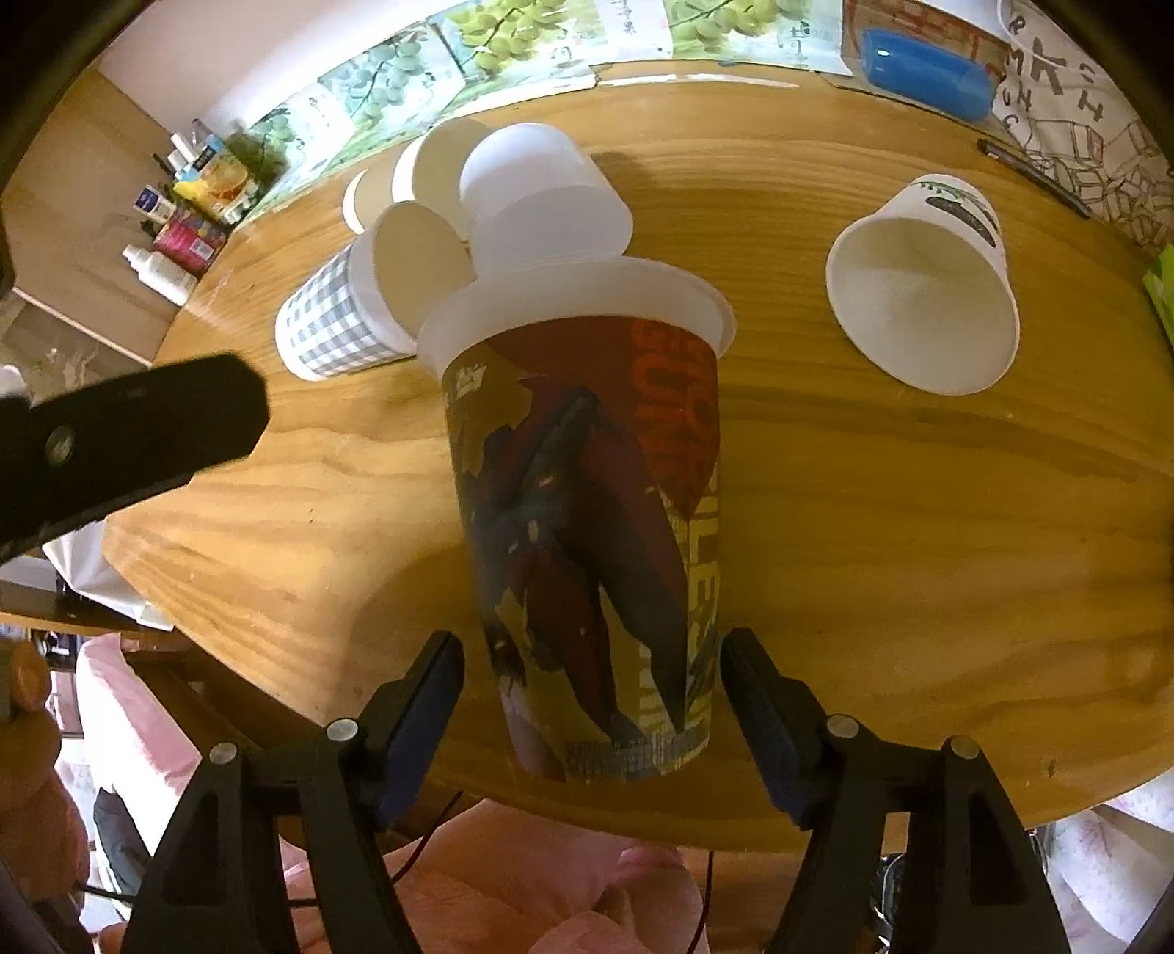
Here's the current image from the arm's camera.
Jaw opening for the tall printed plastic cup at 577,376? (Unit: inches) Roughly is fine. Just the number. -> 2
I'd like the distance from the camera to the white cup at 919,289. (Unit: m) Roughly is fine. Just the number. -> 0.11
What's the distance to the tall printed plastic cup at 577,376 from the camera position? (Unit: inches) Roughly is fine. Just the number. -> 3
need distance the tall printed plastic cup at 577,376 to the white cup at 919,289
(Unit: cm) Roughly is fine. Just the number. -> 12
